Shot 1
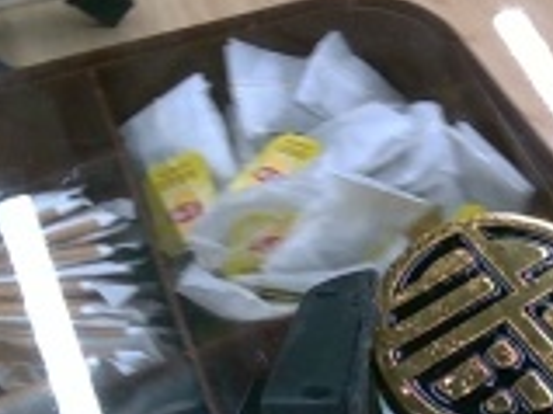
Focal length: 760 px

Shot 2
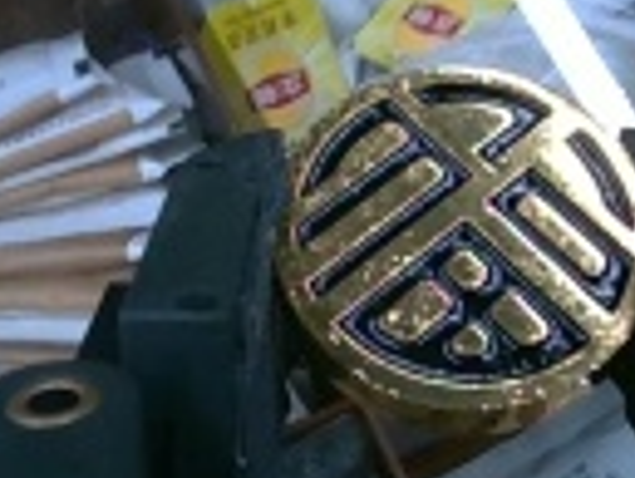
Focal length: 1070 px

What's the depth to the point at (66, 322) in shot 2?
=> 167 mm
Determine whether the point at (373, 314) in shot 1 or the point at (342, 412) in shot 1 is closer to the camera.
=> the point at (342, 412) in shot 1
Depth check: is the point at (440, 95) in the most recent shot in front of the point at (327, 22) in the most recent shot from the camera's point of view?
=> yes
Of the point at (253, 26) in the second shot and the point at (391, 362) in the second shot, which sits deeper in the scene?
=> the point at (253, 26) in the second shot
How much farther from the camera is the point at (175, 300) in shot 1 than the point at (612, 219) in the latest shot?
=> 145 mm
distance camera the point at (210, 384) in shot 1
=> 213 mm
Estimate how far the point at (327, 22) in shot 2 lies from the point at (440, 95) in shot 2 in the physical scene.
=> 109 mm
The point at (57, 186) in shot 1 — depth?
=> 298 mm
